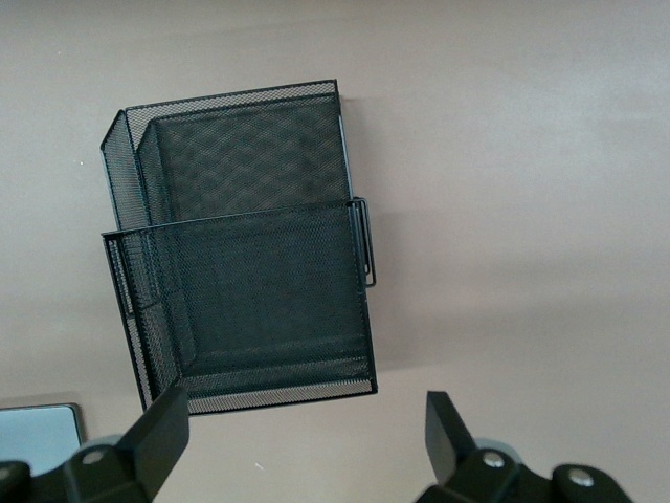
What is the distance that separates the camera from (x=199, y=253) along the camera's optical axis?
536 mm

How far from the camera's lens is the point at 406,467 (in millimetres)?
595

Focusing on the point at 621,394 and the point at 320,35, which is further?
the point at 621,394

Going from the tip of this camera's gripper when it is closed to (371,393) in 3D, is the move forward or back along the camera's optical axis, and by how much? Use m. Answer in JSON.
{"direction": "forward", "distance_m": 0.253}

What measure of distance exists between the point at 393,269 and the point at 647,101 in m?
0.390

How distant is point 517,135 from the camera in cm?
52.2

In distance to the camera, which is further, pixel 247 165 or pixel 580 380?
pixel 580 380

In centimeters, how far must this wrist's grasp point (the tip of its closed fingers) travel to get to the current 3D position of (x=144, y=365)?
32.9

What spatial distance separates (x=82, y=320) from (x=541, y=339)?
2.111 ft

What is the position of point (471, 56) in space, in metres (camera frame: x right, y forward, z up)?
(0.169, 0.508, 0.249)

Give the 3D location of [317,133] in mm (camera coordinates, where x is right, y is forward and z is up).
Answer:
(-26, 520, 153)

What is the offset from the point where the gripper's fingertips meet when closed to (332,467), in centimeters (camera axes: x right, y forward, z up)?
(0.3, 43.3, -25.8)

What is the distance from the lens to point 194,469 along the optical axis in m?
0.599

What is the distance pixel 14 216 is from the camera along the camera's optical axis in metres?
0.542

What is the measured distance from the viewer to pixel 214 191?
0.531 metres

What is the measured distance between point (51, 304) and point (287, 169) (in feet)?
1.249

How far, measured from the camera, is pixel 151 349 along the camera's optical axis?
440mm

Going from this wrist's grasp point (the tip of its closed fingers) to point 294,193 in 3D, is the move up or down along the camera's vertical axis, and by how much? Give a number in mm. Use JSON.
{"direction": "up", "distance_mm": 138}

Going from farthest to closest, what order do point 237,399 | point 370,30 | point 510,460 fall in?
point 370,30 > point 237,399 > point 510,460

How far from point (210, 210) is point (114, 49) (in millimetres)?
234

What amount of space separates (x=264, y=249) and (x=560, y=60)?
0.450 meters

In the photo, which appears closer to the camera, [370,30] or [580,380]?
[370,30]

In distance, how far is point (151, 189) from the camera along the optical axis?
49.2cm

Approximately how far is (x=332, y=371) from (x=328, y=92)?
0.342 meters

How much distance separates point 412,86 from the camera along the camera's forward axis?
514mm

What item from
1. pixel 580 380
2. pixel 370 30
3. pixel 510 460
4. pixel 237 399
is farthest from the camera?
pixel 580 380

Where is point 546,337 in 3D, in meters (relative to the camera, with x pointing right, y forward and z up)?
(0.292, 0.562, -0.118)
